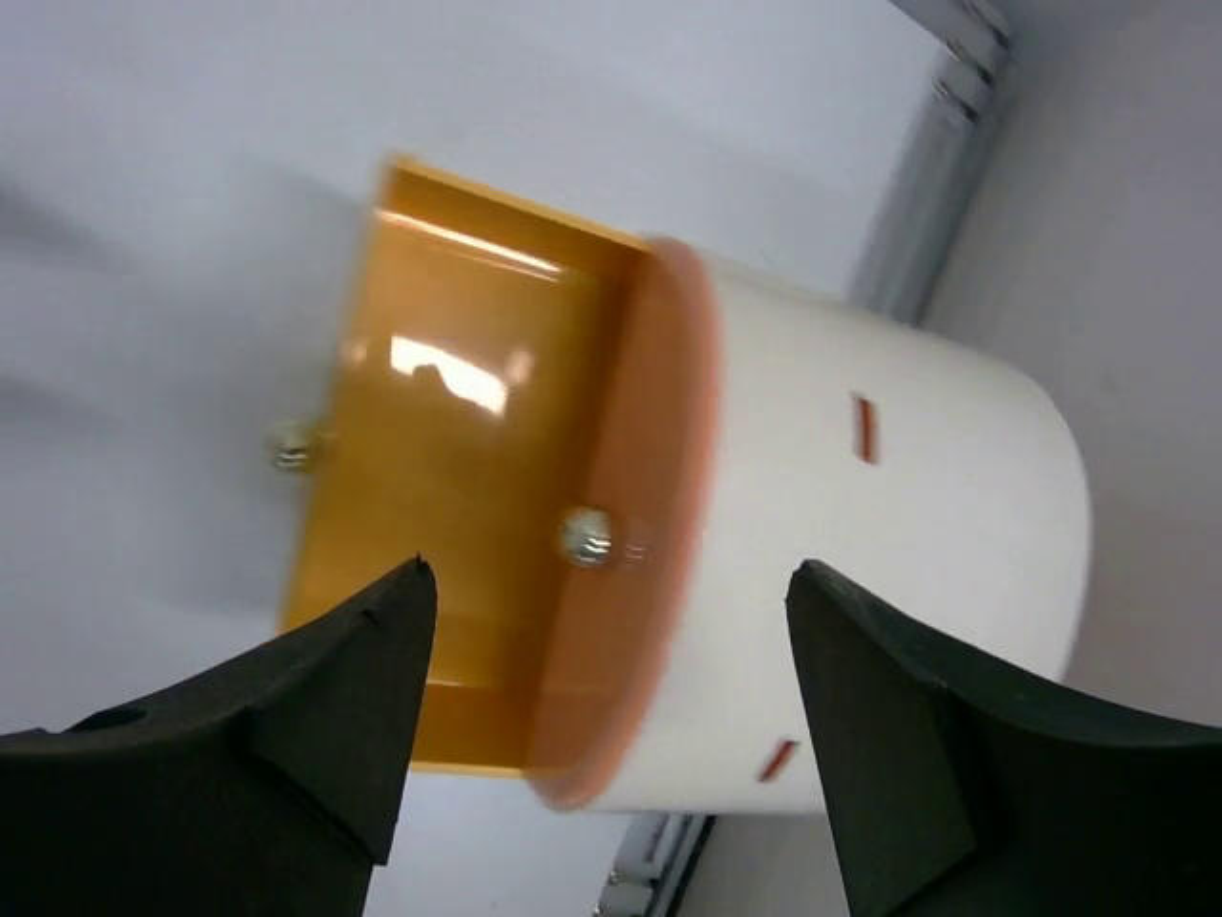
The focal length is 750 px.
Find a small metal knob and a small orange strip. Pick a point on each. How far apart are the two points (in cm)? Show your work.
Small metal knob: at (587, 526), depth ≈ 24.8 cm
Small orange strip: at (787, 746), depth ≈ 24.6 cm
Offset in the image plane ≈ 9.8 cm
Depth offset = 24.8 − 24.6 = 0.2 cm
Total distance = √(offset in the image plane² + depth offset²) = √(9.8² + 0.2²) = 9.8 cm
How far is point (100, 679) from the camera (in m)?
0.40
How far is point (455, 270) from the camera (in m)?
0.31
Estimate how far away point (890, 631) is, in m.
0.10
